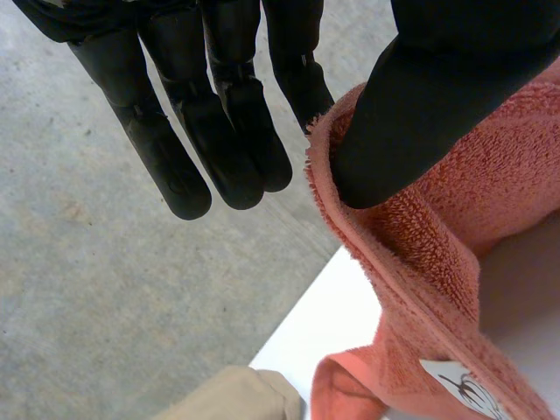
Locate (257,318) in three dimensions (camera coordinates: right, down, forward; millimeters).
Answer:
(-44, 198, 647)

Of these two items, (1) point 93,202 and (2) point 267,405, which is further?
(1) point 93,202

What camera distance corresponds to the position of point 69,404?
547mm

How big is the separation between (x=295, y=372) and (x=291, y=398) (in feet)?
0.303

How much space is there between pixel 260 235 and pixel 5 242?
1.374 ft

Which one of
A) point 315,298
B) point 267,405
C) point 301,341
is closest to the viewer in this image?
point 267,405

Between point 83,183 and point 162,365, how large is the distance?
34.2 centimetres

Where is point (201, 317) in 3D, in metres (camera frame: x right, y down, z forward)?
(-0.143, 0.188, 0.618)

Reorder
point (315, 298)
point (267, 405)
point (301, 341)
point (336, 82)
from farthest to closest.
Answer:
1. point (336, 82)
2. point (315, 298)
3. point (301, 341)
4. point (267, 405)

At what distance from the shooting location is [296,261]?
26.79 inches

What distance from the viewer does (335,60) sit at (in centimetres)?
75.5

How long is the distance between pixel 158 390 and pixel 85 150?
43.5cm

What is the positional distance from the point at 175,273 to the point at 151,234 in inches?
3.22

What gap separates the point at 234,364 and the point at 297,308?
0.154m

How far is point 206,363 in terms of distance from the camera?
0.612m

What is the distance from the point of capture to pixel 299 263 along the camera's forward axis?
0.681 meters

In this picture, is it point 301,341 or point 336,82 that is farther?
point 336,82

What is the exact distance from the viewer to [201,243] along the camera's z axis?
632 millimetres

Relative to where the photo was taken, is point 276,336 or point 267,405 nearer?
point 267,405

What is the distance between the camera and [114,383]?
56.8cm

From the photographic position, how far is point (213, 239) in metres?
0.639

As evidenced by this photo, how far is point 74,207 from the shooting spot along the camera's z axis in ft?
1.899

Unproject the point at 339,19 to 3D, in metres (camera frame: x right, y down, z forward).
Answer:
(0.131, -0.436, 0.769)
